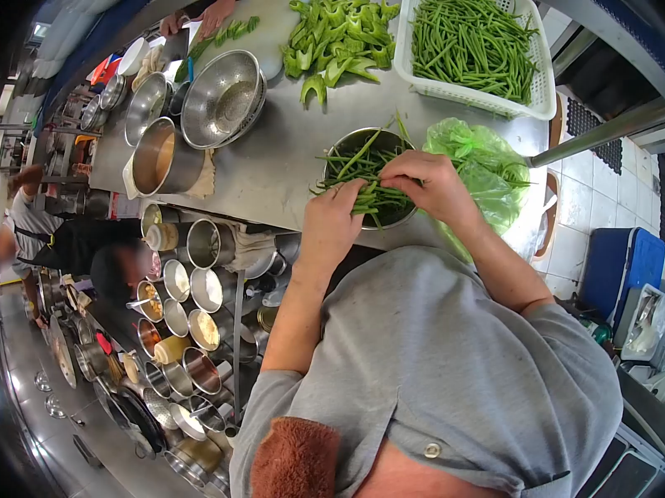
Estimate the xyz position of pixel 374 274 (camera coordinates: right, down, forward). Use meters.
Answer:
(0.060, 0.036, 0.356)

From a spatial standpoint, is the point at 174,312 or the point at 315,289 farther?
the point at 174,312

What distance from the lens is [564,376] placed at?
0.114 metres

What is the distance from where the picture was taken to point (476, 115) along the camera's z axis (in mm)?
395

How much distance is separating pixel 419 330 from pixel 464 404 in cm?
9.5

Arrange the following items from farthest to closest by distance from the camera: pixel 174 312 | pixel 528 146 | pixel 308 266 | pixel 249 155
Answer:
pixel 174 312 > pixel 249 155 > pixel 528 146 > pixel 308 266

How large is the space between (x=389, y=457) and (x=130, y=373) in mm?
1190

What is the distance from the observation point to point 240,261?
60.1 cm

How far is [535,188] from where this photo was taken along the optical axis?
369mm

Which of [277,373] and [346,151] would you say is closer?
[277,373]

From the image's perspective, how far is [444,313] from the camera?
0.828 feet

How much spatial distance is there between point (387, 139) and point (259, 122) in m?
0.290

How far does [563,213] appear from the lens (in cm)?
101.4

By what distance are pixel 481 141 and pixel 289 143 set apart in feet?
1.237

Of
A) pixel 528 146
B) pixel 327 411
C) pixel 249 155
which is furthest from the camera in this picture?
pixel 249 155

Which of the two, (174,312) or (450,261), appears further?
(174,312)

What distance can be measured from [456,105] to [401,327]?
1.451 ft

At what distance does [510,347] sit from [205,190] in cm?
65.3

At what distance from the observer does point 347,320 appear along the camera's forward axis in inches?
11.95

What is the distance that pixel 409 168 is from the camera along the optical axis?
0.893 feet

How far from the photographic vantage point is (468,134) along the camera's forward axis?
376 mm

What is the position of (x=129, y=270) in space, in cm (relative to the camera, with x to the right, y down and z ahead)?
(-70.7, 7.0, 67.7)

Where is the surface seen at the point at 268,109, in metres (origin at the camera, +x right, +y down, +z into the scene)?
(-0.147, -0.315, 0.502)
